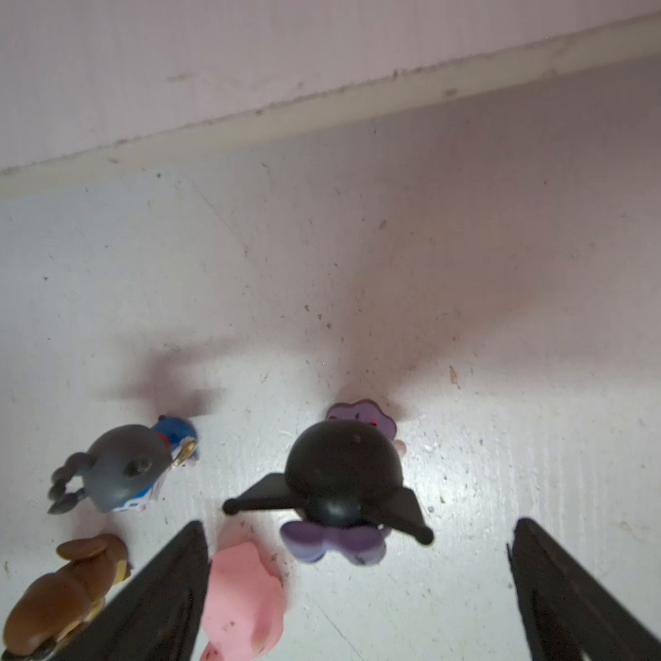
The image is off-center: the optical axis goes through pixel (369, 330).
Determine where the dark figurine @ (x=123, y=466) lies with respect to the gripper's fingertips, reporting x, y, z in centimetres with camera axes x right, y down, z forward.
-8.4, -0.5, 3.7

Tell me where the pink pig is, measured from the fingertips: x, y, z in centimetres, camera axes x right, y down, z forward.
-4.7, 5.7, 5.8

